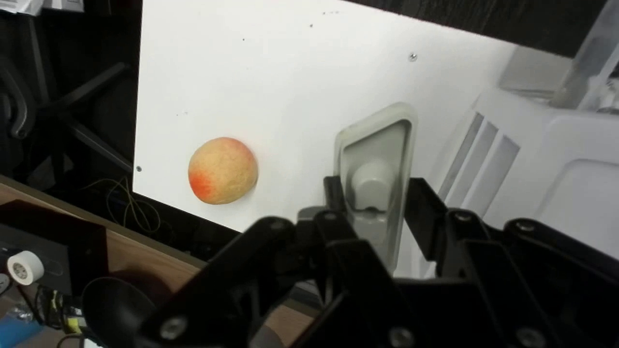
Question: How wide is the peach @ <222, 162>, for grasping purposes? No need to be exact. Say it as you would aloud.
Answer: seven centimetres

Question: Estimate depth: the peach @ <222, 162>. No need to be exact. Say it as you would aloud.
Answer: thirty-seven centimetres

